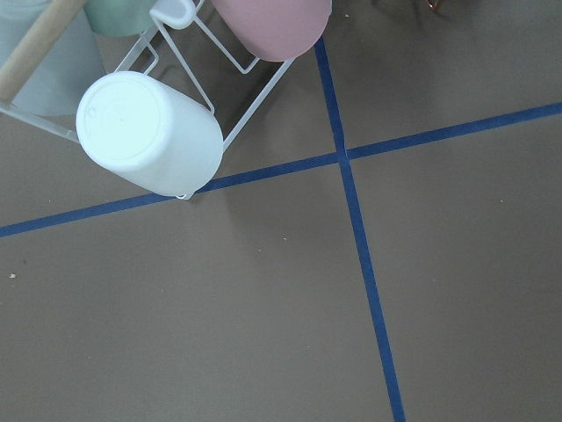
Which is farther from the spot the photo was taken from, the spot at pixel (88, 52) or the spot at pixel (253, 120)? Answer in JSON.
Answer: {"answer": "spot at pixel (253, 120)"}
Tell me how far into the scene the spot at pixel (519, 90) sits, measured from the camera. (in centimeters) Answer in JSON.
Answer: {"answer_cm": 36.2}
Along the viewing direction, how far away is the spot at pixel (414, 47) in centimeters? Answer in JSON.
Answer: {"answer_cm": 37.4}
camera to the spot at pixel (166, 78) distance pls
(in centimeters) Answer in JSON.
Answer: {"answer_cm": 40.1}
